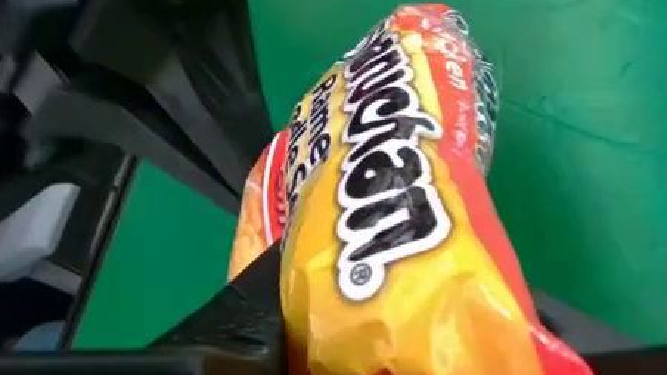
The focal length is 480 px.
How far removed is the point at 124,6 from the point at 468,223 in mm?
113

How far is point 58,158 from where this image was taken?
156 millimetres

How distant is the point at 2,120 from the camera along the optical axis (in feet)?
0.493

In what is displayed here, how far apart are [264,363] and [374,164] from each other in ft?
0.106

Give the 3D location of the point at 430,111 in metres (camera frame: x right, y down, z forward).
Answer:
(0.016, -0.012, 0.079)

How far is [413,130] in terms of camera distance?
76mm

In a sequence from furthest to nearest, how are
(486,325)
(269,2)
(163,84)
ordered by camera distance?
(269,2)
(163,84)
(486,325)

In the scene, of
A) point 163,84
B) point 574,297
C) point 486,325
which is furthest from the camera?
point 163,84

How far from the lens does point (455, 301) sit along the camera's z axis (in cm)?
5.9

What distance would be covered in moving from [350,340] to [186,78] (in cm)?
10.6

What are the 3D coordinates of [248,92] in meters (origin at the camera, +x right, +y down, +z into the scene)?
(-0.028, -0.031, 0.159)

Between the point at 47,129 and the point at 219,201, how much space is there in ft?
0.179

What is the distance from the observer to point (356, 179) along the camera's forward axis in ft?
0.241

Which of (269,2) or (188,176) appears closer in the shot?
(188,176)

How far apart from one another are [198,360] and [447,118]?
0.056 metres

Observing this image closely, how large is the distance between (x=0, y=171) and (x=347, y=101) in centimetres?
14.3

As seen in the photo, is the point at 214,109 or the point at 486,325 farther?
the point at 214,109

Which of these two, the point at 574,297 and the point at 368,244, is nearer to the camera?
the point at 368,244

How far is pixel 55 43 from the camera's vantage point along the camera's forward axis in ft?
0.423

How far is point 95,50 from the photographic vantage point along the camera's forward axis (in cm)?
13.0

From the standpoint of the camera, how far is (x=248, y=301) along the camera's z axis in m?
0.072

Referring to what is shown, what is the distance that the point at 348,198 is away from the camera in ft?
0.237

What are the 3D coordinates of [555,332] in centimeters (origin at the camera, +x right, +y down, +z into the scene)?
(3.0, 1.9, 6.5)
